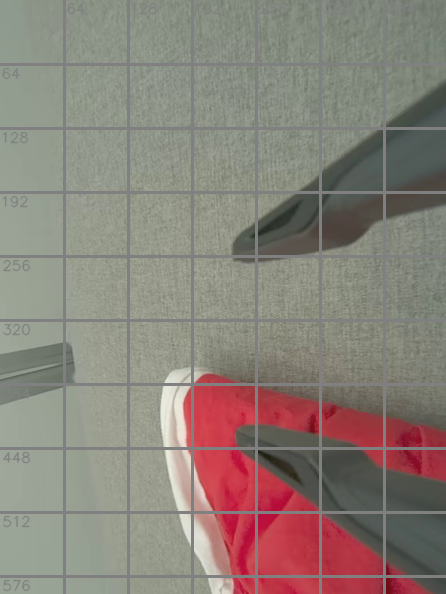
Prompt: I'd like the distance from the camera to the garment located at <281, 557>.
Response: Looks like 13.8 cm.

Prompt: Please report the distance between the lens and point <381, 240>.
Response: It's roughly 16.8 cm from the lens.

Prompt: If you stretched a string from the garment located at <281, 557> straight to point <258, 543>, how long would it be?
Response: 1.4 cm

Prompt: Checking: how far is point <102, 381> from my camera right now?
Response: Maybe 33.8 cm.

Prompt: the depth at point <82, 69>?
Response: That's 30.4 cm.

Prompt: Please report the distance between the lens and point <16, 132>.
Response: Roughly 62.5 cm from the viewpoint.

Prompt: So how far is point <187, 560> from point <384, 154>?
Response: About 30.2 cm, straight-line.

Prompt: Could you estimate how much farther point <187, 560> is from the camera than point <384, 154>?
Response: 20.3 cm, approximately.

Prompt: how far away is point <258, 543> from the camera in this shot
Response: The camera is 15.0 cm from point <258, 543>.

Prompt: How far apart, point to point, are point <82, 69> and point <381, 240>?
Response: Just about 24.9 cm.

